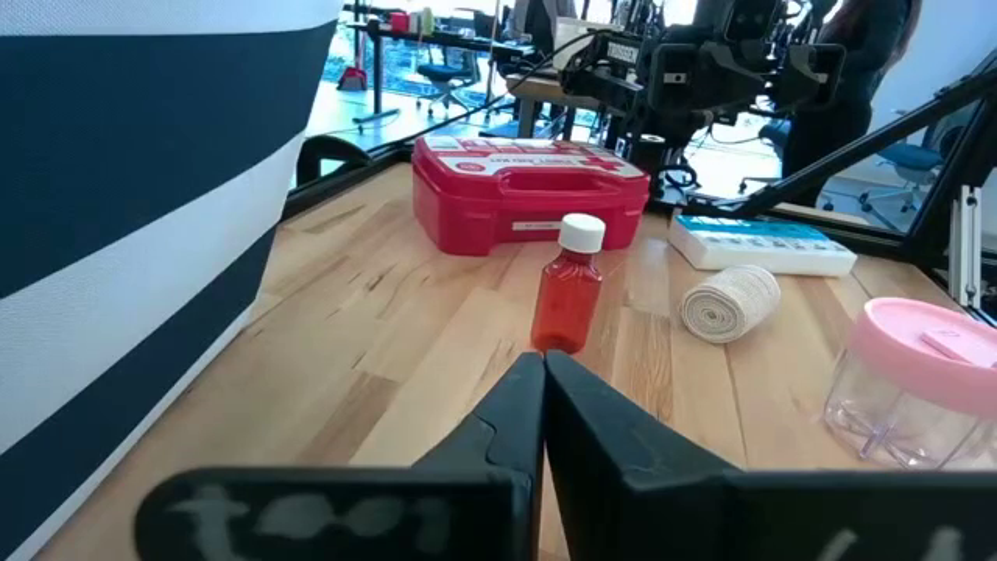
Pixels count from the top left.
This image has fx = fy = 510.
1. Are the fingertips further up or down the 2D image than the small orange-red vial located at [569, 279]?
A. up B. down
B
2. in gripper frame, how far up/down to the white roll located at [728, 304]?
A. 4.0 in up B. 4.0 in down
B
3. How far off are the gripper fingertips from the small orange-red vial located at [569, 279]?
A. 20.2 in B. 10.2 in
B
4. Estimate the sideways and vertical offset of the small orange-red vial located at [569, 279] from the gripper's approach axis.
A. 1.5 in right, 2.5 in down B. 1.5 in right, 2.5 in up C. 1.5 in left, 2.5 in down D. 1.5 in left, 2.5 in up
A
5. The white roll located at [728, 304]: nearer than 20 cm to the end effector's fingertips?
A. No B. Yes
A
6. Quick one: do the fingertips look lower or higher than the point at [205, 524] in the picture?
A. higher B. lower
A
